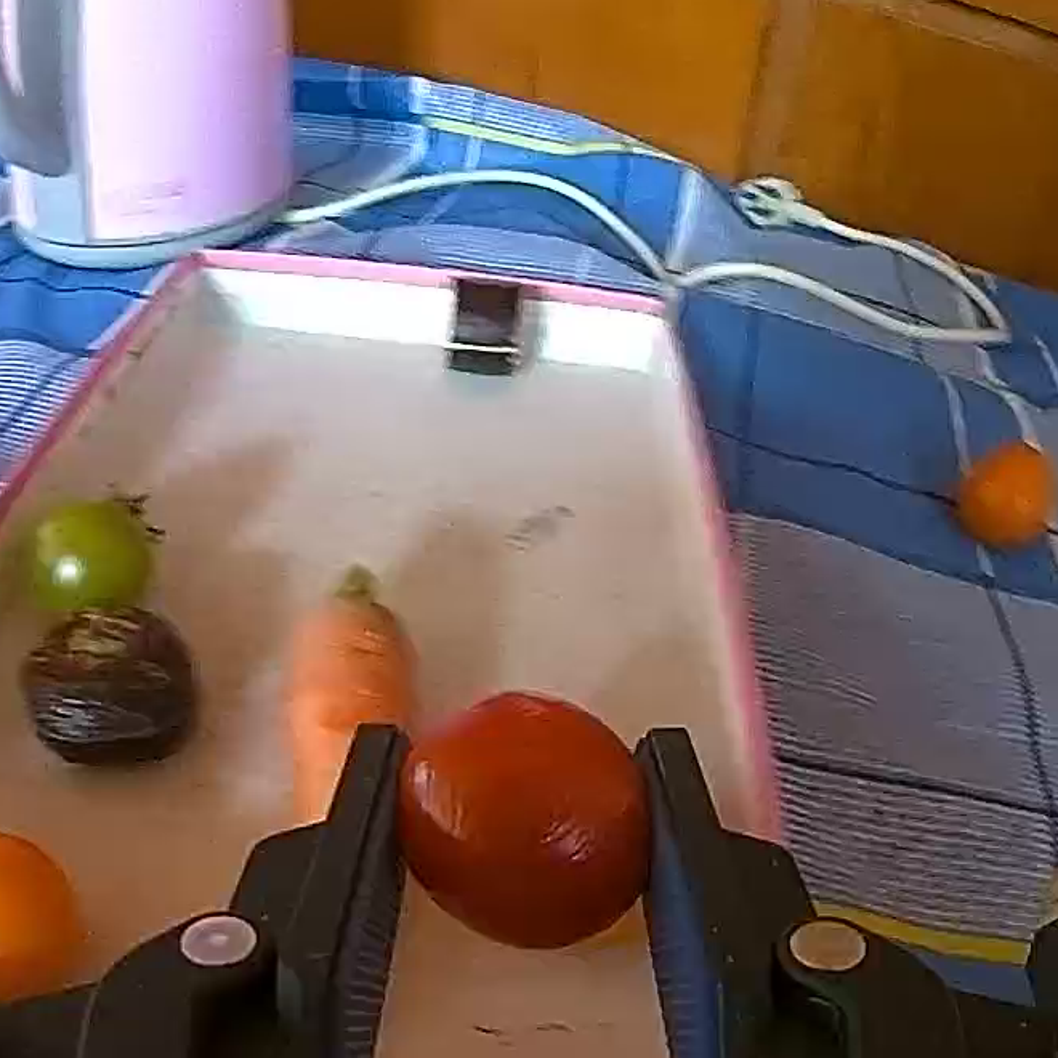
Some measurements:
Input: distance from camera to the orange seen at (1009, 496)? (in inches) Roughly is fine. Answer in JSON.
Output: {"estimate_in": 13}
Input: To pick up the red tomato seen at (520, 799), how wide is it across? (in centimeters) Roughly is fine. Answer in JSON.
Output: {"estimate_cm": 3}
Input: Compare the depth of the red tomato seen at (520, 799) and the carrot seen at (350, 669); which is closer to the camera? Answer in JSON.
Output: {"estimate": "red tomato"}
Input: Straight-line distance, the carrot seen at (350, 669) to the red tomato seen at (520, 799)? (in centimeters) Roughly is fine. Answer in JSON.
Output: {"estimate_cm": 11}
